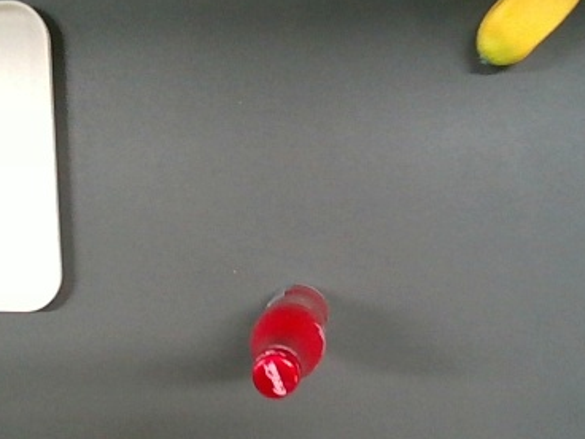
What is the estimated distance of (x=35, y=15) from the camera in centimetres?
52.6

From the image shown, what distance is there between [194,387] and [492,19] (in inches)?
15.21

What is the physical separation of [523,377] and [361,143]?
243mm

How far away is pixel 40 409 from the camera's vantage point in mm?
546

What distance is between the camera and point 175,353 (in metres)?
0.537

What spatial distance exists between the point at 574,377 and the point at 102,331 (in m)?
0.414

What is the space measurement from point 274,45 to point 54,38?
0.622 ft

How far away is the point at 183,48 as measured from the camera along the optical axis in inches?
20.73

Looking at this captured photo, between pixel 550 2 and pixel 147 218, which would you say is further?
pixel 147 218

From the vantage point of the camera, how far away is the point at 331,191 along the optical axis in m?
0.525

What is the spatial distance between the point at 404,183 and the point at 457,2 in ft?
0.492

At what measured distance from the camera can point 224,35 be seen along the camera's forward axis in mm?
525

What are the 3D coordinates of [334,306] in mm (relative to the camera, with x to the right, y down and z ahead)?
(36, 75, 528)

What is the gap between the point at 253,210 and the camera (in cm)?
52.9

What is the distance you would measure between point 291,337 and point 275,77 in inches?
9.53

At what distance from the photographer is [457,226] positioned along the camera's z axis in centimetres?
52.1

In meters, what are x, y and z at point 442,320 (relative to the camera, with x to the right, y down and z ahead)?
(0.128, 0.087, 0.524)

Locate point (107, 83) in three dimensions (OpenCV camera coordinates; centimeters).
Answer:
(-15.9, -11.6, 53.1)

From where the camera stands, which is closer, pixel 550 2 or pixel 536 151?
pixel 550 2

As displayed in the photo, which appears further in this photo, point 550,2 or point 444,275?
point 444,275

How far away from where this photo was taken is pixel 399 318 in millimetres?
526
